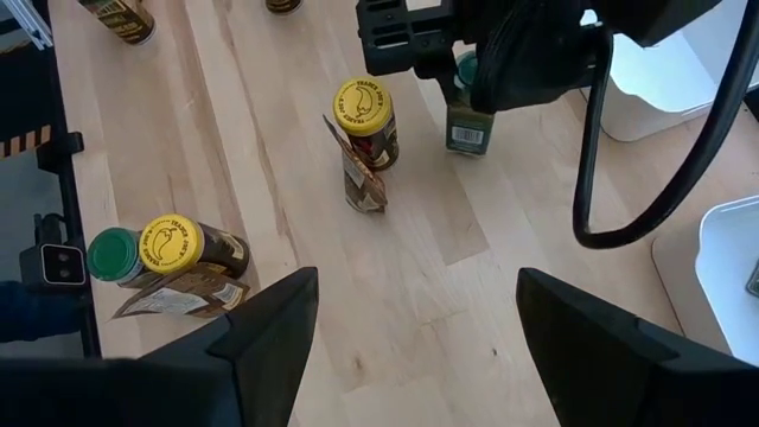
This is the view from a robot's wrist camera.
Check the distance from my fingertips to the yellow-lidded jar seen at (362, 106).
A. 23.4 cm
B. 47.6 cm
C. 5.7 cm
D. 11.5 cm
A.
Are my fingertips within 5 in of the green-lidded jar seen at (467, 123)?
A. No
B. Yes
A.
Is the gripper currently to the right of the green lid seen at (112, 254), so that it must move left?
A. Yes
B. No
A.
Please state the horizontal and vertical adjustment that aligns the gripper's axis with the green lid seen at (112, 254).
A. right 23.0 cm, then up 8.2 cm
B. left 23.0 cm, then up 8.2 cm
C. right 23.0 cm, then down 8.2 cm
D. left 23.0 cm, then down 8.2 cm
D.
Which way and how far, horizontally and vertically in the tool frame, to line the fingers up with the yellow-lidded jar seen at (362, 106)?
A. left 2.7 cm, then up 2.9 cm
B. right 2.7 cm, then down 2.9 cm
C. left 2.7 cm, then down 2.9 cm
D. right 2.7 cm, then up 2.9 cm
A.
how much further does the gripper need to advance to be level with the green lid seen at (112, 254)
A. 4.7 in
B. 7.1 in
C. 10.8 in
B.
